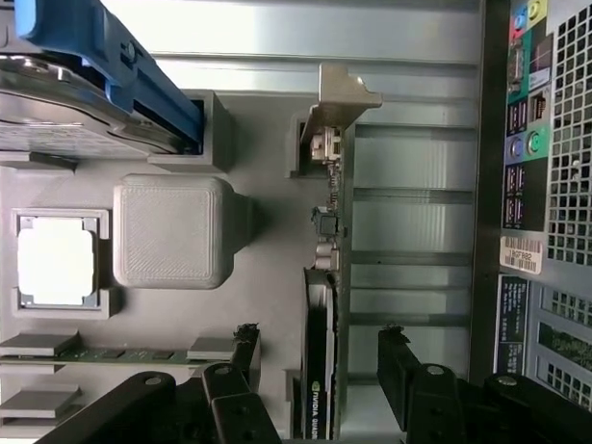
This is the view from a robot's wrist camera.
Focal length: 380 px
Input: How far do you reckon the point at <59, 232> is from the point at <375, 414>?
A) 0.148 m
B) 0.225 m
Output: B)
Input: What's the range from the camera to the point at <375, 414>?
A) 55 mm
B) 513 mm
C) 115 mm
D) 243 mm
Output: D)
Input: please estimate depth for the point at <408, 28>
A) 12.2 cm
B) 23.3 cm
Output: B)
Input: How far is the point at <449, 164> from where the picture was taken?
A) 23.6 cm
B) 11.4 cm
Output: A)
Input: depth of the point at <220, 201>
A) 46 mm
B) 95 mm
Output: B)
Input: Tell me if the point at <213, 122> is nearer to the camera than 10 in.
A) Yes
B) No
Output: A)
